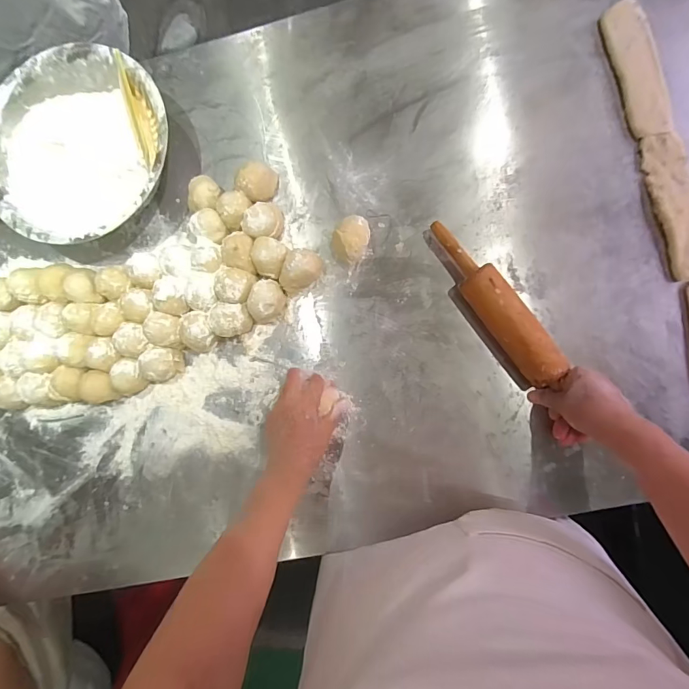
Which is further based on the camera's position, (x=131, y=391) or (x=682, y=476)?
(x=131, y=391)

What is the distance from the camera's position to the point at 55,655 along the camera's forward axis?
74.6 cm

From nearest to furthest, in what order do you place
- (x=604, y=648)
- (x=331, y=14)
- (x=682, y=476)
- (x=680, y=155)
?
1. (x=604, y=648)
2. (x=682, y=476)
3. (x=680, y=155)
4. (x=331, y=14)

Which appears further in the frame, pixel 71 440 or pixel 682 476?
pixel 71 440

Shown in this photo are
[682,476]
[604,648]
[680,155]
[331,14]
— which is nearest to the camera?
[604,648]

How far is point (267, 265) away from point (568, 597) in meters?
0.478

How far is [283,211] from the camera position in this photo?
1.962ft

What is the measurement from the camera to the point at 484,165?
579 millimetres

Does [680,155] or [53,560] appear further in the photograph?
[53,560]

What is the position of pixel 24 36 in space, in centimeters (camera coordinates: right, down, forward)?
(-71.9, -69.1, 90.0)

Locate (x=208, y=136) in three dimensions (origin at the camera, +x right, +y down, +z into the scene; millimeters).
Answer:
(-210, -322, 621)

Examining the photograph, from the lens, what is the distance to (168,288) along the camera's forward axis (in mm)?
563

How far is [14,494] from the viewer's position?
24.87 inches

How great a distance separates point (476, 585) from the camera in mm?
321

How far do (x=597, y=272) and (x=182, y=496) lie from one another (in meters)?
0.670

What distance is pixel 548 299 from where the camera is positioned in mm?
557

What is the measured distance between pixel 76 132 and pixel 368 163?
44.2cm

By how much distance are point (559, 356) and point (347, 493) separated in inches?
13.24

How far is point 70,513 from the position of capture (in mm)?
616

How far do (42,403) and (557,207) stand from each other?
0.803 metres

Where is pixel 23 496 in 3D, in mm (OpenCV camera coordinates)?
(-505, 239, 629)

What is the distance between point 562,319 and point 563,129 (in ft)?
0.869

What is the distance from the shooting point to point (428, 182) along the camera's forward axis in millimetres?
583
